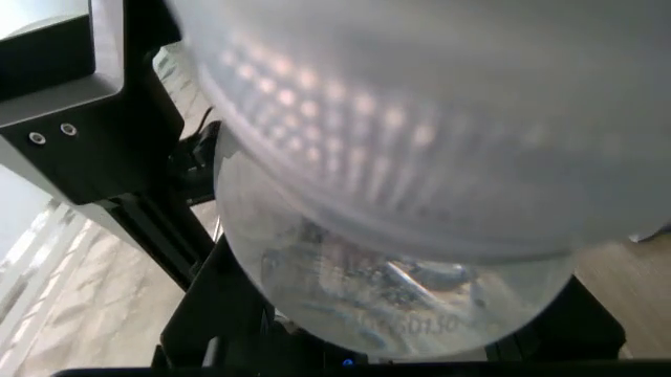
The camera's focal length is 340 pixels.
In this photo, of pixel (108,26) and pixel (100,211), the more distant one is pixel (100,211).
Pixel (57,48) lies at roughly 17.8 cm from the camera.
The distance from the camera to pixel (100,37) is 16.8 cm.
